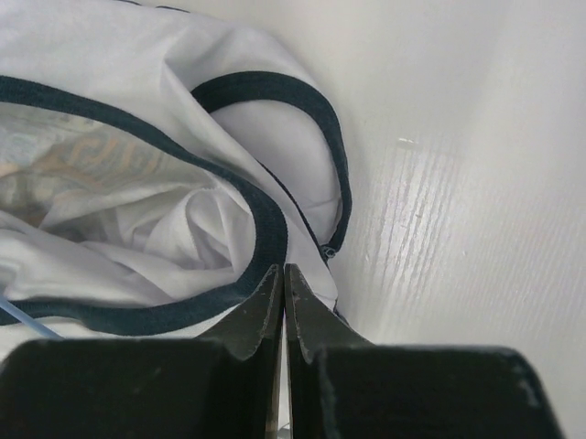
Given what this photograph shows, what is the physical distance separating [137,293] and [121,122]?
0.095 meters

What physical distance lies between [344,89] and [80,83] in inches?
6.00

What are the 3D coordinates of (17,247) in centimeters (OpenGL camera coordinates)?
(-14.4, -1.3, -18.6)

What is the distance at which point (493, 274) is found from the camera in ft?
0.741

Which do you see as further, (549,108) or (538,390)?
(549,108)

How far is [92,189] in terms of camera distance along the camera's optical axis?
8.40 inches

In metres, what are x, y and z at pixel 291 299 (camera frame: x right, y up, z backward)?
(0.000, -0.022, -0.103)

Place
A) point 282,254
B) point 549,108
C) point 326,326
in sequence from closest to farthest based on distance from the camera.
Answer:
point 326,326 → point 282,254 → point 549,108

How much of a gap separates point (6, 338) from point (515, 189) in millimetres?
314

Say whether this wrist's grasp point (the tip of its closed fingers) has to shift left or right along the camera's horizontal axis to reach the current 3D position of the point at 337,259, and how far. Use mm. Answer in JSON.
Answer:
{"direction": "right", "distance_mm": 33}

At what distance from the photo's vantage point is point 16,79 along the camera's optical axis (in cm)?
19.2

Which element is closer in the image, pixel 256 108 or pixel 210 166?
pixel 210 166

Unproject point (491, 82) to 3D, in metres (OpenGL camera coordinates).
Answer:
(0.117, 0.082, -0.209)

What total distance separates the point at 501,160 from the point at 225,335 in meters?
0.206

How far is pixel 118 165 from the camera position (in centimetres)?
23.4

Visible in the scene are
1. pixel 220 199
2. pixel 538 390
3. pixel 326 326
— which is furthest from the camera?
pixel 220 199

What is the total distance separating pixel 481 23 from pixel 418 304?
0.173m

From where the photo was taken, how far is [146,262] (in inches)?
7.56

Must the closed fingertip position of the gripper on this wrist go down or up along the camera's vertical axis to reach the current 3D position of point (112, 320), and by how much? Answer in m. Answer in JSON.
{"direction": "down", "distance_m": 0.030}

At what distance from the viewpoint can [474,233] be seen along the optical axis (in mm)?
223

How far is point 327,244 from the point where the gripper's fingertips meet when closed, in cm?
6.8

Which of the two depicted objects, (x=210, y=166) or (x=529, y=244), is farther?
(x=529, y=244)

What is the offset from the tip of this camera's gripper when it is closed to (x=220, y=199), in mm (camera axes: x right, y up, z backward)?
(-33, 32, -35)

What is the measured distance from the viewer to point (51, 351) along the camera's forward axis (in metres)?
0.033

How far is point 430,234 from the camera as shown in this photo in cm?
22.5

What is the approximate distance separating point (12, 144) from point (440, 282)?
0.895ft

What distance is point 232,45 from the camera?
7.97 inches
